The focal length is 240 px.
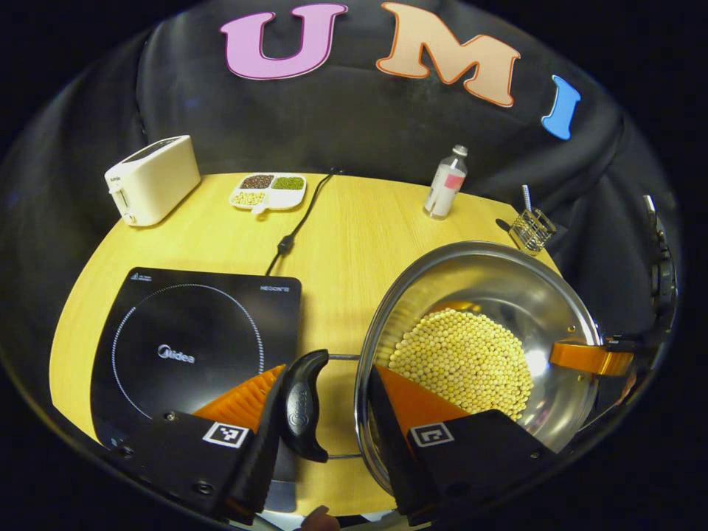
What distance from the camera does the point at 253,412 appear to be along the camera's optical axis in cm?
7.6

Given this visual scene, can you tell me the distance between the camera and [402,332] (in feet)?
0.585

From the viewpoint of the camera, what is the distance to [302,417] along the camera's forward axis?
3.39 inches

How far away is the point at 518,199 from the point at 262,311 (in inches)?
30.75

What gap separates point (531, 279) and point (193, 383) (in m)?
0.349

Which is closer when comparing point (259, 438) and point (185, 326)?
point (259, 438)

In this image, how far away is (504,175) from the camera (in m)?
0.540

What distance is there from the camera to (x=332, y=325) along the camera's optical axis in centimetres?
29.1

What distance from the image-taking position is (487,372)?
16.5 centimetres

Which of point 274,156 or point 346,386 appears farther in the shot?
point 274,156

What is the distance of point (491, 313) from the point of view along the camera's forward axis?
0.674 ft

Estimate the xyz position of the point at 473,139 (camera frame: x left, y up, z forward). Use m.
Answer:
(-0.309, 0.358, 0.458)

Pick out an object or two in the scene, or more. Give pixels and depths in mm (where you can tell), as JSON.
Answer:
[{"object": "wire holder", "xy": [531, 227]}, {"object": "cream toaster", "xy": [152, 180], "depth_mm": 306}, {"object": "induction cooktop", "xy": [190, 346], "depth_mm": 189}, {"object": "wooden table", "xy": [360, 243], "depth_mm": 402}, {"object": "pot", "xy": [500, 280], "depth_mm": 192}, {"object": "small bottle", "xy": [446, 183], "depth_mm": 416}]

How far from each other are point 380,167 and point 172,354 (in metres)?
0.611

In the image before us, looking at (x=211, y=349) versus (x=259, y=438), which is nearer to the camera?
(x=259, y=438)

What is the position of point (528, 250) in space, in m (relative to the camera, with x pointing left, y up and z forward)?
(-0.401, 0.041, 0.432)

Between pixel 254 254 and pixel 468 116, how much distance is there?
588 millimetres

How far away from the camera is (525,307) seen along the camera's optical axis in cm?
19.5
